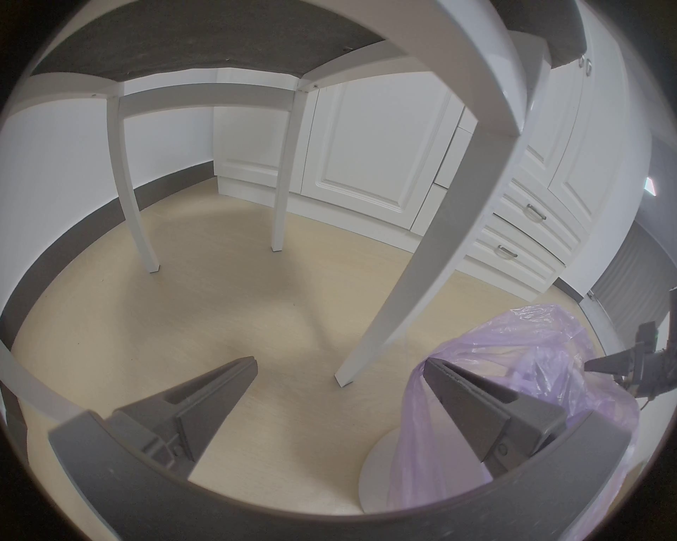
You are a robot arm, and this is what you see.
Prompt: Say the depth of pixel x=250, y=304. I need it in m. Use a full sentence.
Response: The camera sees pixel x=250, y=304 at a depth of 0.347 m.

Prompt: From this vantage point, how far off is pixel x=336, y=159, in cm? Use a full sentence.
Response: Pixel x=336, y=159 is at a depth of 51.1 cm.

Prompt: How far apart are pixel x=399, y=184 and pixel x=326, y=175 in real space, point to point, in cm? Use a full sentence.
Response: The Euclidean distance from pixel x=399, y=184 to pixel x=326, y=175 measures 23.4 cm.

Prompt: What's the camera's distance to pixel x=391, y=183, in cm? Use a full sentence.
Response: The camera sees pixel x=391, y=183 at a depth of 52.2 cm.

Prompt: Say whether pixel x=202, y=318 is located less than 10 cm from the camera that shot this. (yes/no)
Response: No.

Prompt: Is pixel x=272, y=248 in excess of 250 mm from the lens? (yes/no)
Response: Yes.

